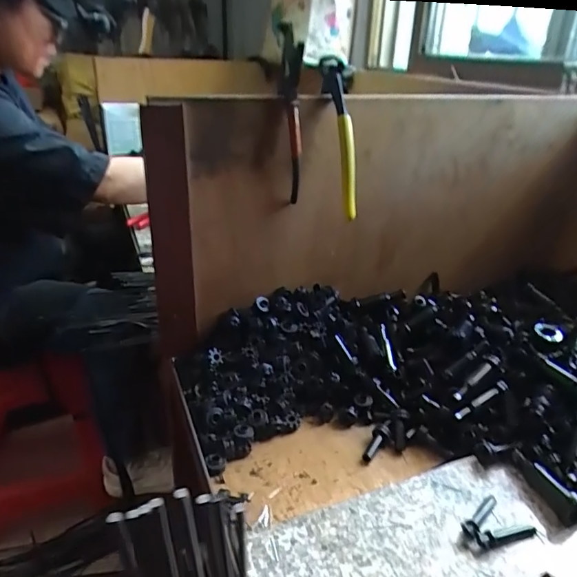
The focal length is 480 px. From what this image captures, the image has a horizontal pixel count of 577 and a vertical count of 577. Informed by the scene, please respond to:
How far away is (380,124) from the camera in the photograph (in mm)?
514

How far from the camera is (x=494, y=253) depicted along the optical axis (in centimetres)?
70.4

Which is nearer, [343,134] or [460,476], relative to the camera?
[460,476]

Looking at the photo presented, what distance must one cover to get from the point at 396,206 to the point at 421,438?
0.27 metres

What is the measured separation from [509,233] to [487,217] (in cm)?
6.0

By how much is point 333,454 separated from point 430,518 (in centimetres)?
11.1

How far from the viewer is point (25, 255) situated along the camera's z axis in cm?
104.4

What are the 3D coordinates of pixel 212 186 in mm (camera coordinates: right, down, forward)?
(-80, -107, 503)

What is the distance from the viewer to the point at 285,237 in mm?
558

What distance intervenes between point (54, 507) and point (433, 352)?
1125 mm

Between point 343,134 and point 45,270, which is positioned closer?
point 343,134

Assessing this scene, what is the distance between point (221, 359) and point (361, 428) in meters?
0.17

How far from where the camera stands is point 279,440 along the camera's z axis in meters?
0.47

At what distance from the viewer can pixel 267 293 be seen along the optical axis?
0.58 meters

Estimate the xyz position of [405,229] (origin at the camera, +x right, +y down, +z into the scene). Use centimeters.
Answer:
(14.8, -7.5, 61.1)

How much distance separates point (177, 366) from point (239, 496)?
7.33 inches

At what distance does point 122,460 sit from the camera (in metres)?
1.21

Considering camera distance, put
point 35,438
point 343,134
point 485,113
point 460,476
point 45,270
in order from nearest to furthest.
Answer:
1. point 460,476
2. point 343,134
3. point 485,113
4. point 45,270
5. point 35,438

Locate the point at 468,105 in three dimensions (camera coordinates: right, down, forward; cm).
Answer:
(20.7, -21.0, 55.3)

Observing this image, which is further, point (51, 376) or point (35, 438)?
point (35, 438)

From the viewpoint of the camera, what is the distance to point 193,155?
0.47 m

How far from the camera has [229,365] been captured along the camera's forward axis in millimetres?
502

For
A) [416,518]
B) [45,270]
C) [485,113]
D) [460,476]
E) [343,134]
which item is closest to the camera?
[416,518]
